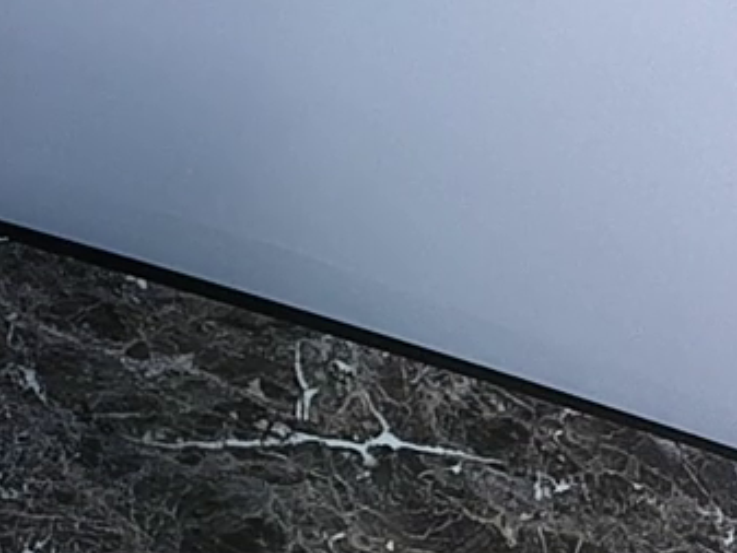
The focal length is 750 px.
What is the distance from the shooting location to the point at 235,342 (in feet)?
1.755

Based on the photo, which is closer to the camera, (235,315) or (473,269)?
(235,315)

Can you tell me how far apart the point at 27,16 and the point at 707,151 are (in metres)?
0.480

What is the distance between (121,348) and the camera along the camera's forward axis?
48.5 centimetres

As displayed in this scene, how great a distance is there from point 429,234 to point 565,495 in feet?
0.778

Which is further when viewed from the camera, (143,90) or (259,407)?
(259,407)

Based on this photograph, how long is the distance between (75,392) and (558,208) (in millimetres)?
366

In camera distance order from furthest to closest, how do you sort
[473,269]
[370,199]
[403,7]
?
[473,269] → [370,199] → [403,7]

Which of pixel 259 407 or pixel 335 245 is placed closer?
pixel 259 407

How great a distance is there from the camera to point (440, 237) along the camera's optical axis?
1.858 ft

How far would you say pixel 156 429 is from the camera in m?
0.456

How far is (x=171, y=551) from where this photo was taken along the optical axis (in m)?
0.403

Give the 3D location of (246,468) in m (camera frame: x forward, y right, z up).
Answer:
(0.465, -0.077, -0.123)

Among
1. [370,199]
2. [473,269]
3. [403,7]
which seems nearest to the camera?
[403,7]

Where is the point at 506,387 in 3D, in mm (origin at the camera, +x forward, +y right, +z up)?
(636, 120, -94)

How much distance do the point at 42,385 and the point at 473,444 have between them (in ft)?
1.063

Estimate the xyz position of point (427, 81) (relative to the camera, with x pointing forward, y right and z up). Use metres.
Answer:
(0.479, 0.040, 0.126)

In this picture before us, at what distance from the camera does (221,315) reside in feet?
1.793

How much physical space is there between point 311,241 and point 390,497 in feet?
0.645

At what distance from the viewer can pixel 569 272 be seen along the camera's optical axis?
1.949 ft

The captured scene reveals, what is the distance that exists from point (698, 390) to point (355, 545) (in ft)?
1.395

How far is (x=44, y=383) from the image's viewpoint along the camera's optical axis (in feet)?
1.442

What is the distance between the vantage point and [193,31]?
1.462ft
